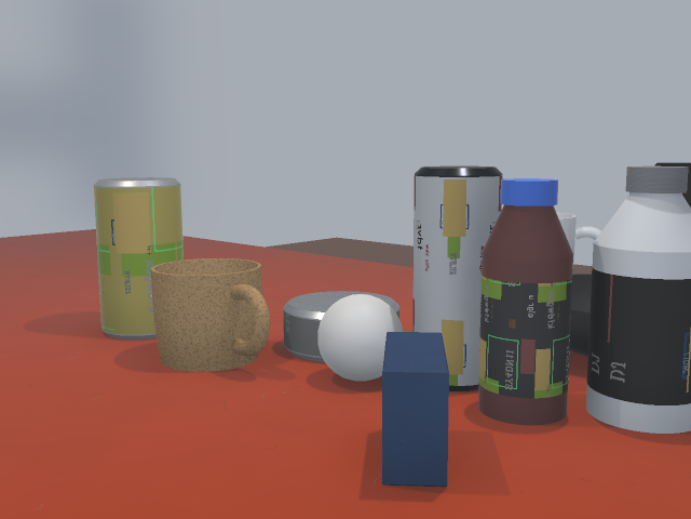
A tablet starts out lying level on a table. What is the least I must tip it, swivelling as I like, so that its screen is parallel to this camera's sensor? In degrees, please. 81
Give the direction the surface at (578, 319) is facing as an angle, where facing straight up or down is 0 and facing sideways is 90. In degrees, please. 85
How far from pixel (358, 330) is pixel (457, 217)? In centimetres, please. 8.8
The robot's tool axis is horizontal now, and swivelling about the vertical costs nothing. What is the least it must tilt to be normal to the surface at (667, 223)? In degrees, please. 33
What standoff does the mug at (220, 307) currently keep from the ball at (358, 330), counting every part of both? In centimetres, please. 3.0
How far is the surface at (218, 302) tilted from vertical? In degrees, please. 1
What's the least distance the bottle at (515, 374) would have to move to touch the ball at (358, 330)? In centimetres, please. 5.5
